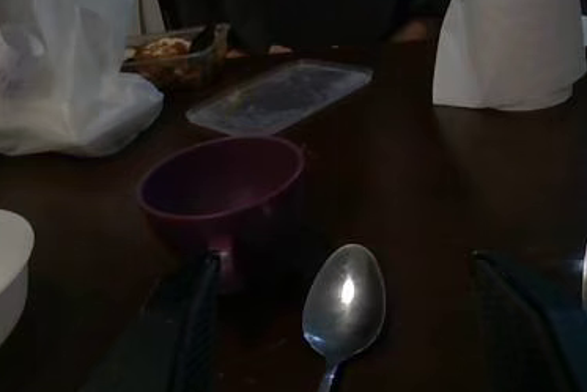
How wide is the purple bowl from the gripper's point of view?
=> Maybe 7.8 centimetres.
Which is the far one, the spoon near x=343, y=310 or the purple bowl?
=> The purple bowl lies farther out.
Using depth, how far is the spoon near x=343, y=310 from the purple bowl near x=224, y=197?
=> Just about 12.7 centimetres.
